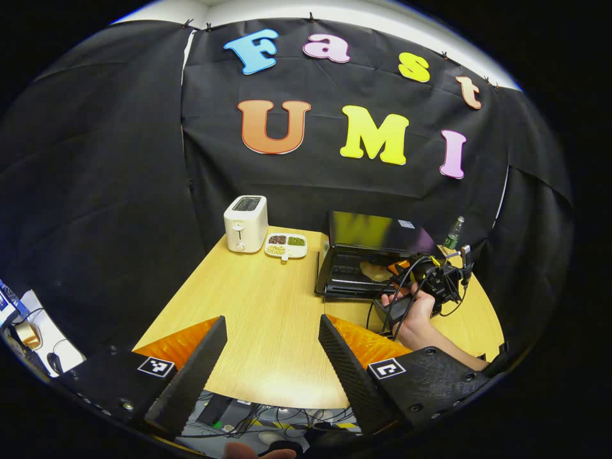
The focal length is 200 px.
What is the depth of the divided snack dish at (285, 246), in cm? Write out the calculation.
True size ≈ 14.4 cm
Edges: (264, 247), (306, 247)
Size in pixels = 306 − 264 = 42 px
Depth = focal length × true size ÷ size in pixels = 200 × 14.4 ÷ 42 = 68.6 cm
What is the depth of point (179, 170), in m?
0.737
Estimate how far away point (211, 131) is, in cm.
72.1
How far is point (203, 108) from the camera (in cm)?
66.1
